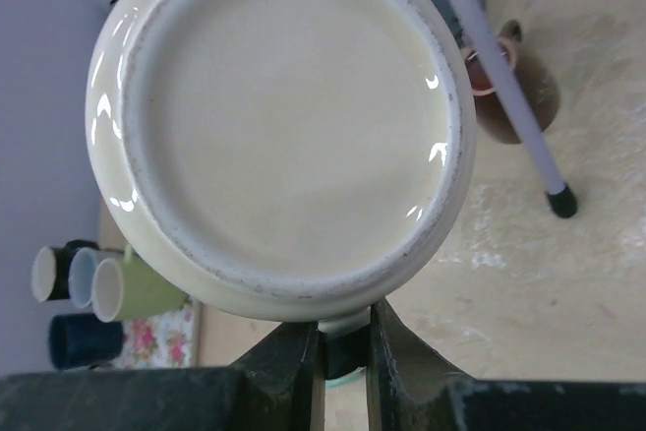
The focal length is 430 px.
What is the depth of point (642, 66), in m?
0.31
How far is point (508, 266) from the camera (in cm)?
35.8
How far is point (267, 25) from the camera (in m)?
0.09
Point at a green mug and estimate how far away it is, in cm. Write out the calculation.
Position in the image: (133, 294)
Edges: (97, 268), (153, 315)
Apparent size = sqrt((153 - 97)^2 + (315 - 268)^2) = 73 px
Real size: about 9.8 cm
Distance = focal length * real size / apparent size = 430 * 9.8 / 73 = 57.7 cm
